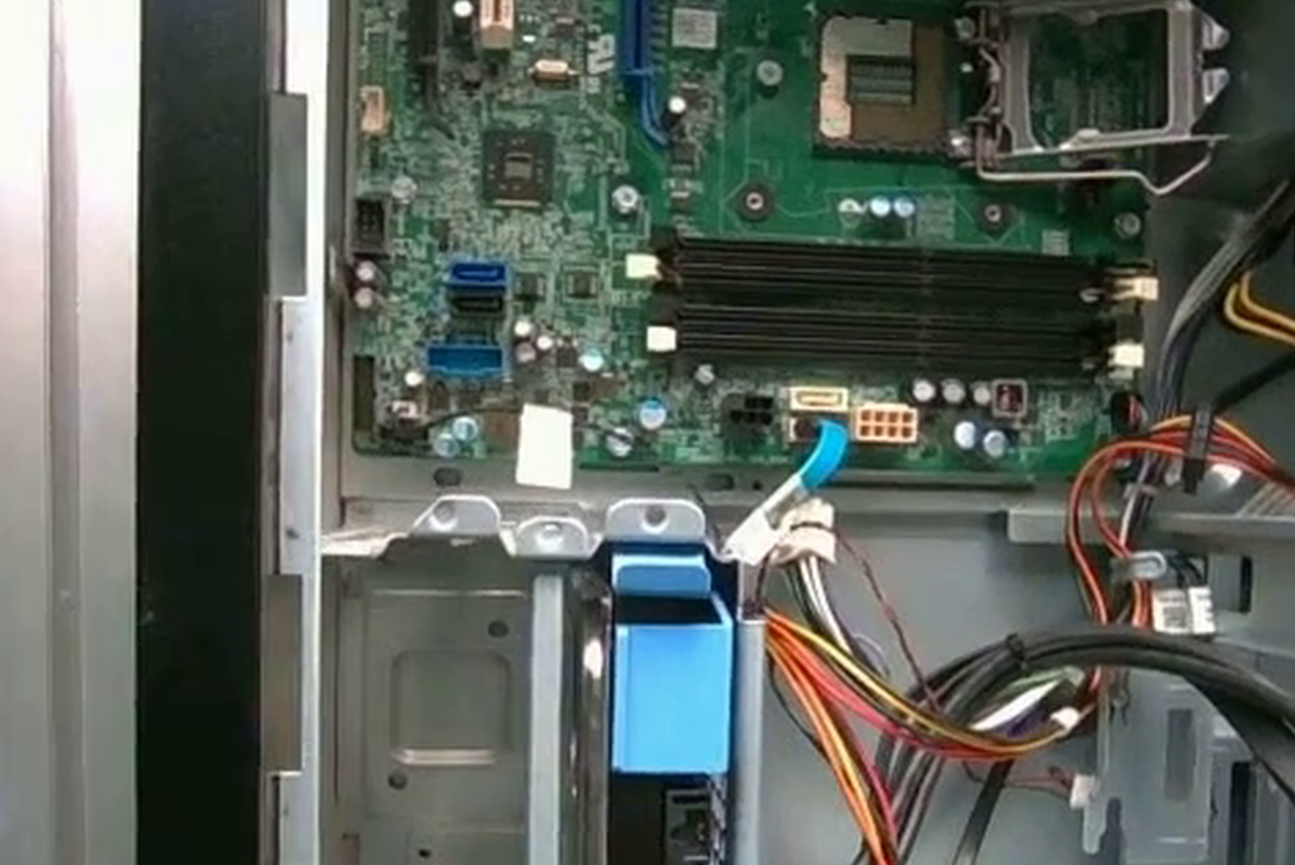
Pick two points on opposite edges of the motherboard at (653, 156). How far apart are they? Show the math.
True size ~ 23.3 cm
Opposite edges: (358, 145), (1129, 176)
Size in pixels = sqrt((1129 - 358)**2 + (176 - 145)**2) = 772 px
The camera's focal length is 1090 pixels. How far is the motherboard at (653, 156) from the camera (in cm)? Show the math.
Depth = focal length * true size / size in pixels = 1090 * 23.3 / 772 = 32.9 cm
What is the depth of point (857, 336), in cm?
33.1
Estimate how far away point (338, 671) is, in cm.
34.1
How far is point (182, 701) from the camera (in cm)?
16.8
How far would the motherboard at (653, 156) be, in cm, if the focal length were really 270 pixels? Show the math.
Depth = focal length * true size / size in pixels = 270 * 23.3 / 772 = 8.1 cm
